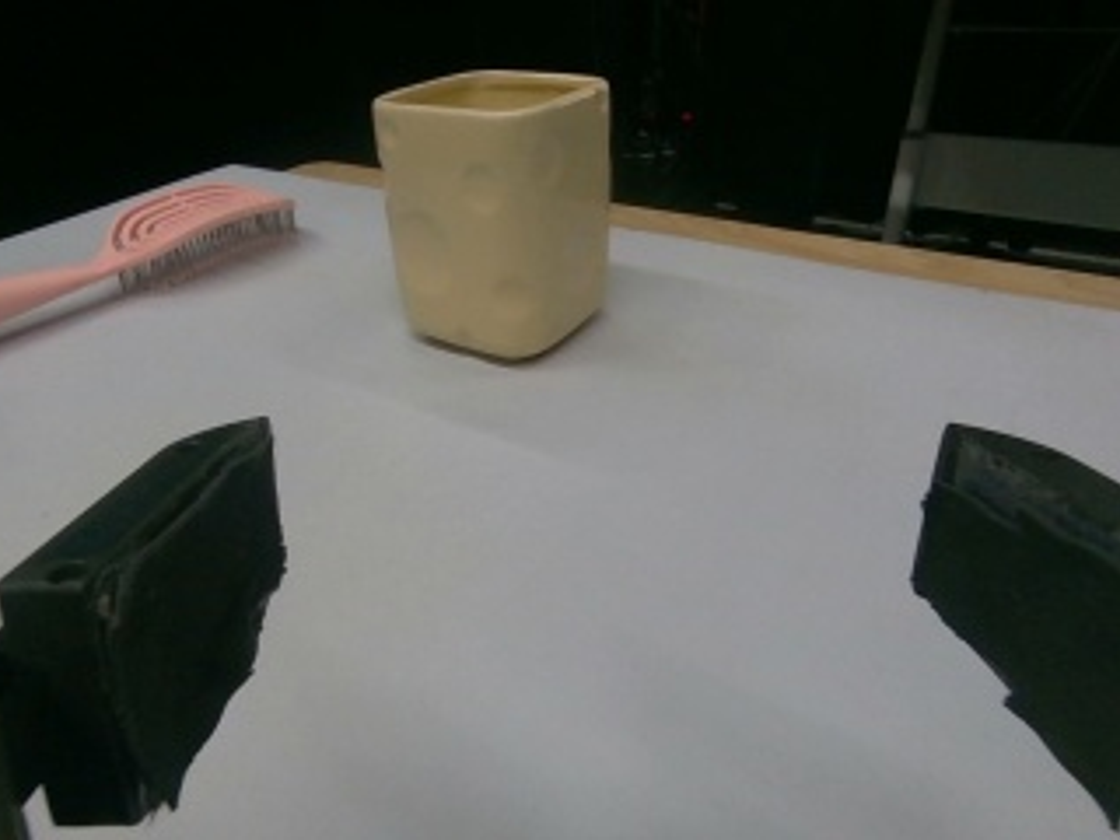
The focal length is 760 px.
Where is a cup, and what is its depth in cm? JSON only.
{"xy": [498, 211], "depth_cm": 30.2}
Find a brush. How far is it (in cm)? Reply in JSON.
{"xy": [78, 274], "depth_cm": 41.3}
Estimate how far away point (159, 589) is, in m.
0.068
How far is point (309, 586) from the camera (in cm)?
24.0
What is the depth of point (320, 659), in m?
0.215
